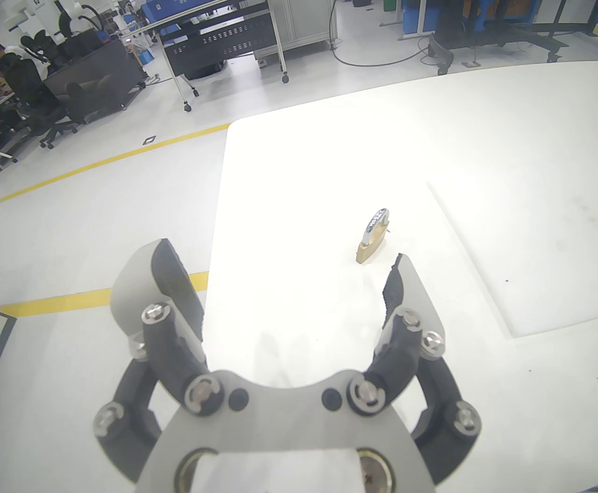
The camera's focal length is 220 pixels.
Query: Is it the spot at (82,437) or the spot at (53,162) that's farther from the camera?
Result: the spot at (53,162)
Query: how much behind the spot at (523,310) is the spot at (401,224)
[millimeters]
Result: 77 mm
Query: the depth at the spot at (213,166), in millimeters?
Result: 1735 mm
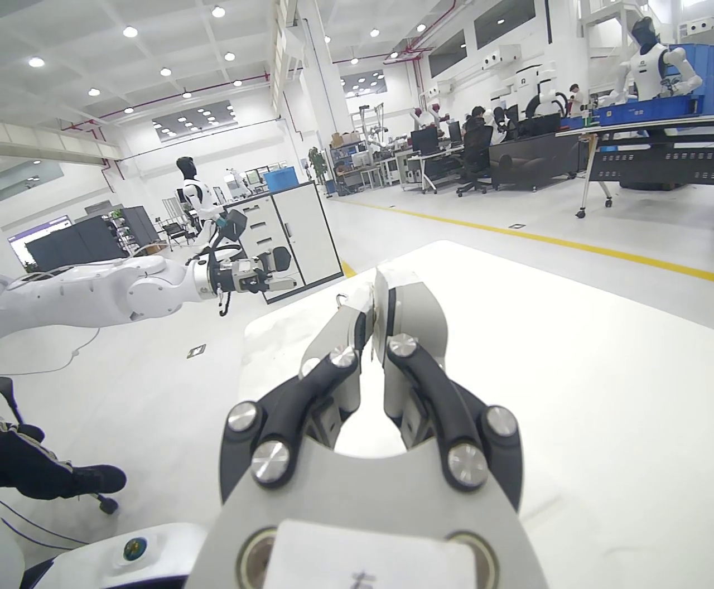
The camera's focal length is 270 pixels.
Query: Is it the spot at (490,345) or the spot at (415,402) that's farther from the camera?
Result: the spot at (490,345)
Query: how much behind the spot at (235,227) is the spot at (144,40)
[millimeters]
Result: 2999 mm
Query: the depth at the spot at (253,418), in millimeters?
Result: 70 mm
